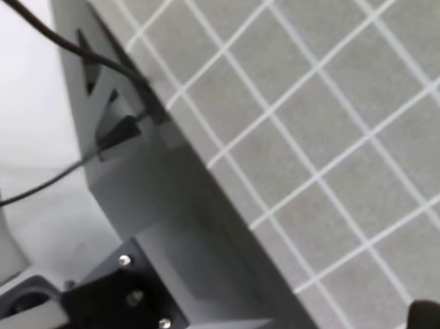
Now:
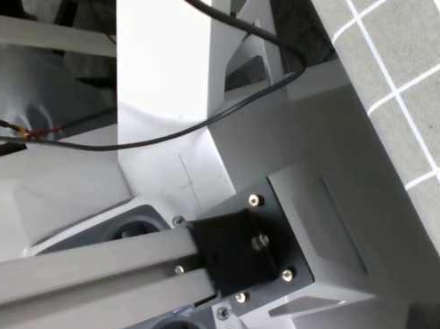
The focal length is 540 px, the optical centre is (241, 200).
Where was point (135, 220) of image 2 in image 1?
[27, 292]
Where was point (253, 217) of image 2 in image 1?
[128, 275]
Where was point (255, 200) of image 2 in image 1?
[124, 260]
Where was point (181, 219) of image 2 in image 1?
[72, 283]
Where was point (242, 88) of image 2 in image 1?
[119, 147]
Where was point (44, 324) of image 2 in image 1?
out of view
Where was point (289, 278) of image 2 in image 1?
[166, 326]
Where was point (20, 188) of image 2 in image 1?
out of view
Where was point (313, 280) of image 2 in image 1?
[187, 324]
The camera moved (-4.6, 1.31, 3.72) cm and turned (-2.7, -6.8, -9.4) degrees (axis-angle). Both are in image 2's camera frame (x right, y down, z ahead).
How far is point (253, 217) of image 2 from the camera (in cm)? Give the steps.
Match in image 1: (128, 275)
Lens distortion: small
Corrected for the turn = (128, 275) rotated by (2.7, 6.8, 9.4) degrees = (185, 234)
Disparity in x = 185 − 253 = -68 px
Pixels from centre = 185 − 241 = -56 px
Depth = (focal length × move right − pixels from centre × move ahead) ÷ disparity = (540 × (-4.6) − (-56) × 3.72) ÷ (-68) = (-2484 − (-208.32)) ÷ (-68) = -2275.68 ÷ (-68) = 33.5 cm
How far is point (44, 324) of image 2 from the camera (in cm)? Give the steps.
Match in image 1: out of view, so can't triangulate
Depth by eye ≈ 20.8 cm
